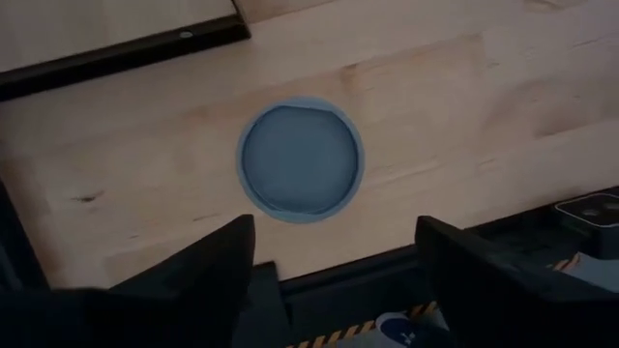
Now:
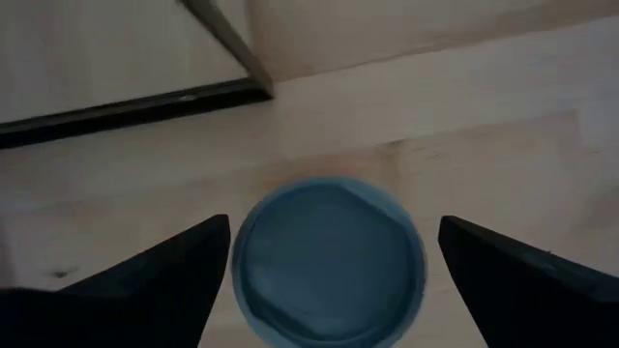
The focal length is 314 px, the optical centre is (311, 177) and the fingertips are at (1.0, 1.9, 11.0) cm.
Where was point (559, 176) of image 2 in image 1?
[470, 86]
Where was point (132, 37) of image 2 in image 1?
out of view
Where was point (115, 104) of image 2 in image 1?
[130, 42]
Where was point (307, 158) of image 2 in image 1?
[282, 84]
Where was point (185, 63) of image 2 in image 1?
[184, 4]
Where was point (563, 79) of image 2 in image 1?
[470, 9]
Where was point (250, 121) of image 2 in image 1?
[235, 57]
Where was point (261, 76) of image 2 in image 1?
[243, 15]
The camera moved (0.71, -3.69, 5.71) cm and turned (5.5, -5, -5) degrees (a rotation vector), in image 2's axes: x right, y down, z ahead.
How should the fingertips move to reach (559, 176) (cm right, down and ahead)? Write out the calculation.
In image 1: (470, 86)
Lens distortion: small
Corrected for the turn = (470, 86) rotated by (-5.5, 5, 5) degrees = (509, 130)
Disparity in x = 509 - 559 = -50 px
Pixels from centre = 509 - 311 = 198 px
Depth = (focal length × move right - pixels from centre × move ahead) / disparity = (314 × 0.71 - 198 × 5.71) / (-50) = (222.94 - 1130.58) / (-50) = -907.64 / (-50) = 18.2 cm
Right of the camera ≈ 14.6 cm
Down from the camera ≈ -0.1 cm
Offset = (right, down, depth) - fingertips = (14.6, -0.1, 18.2) - (1.0, 1.9, 11.0) = (13.6, -2.0, 7.2) cm
Would the fingertips close on that exact spot? no
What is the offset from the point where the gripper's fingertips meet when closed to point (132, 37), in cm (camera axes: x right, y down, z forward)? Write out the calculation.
In image 1: out of view, so can't triangulate
Estimated depth ≈ 14.3 cm
Right of the camera = (x - centre x) × depth / focal length = (132 - 311) × 14.3 / 314 = -8.2 cm
Down from the camera = (y - centre y) × depth / focal length = (37 - 177) × 14.3 / 314 = -6.4 cm
Offset = (right, down, depth) - fingertips = (-8.2, -6.4, 14.3) - (1.0, 1.9, 11.0) = (-9.2, -8.3, 3.3) cm
Would the fingertips close on that exact spot? no
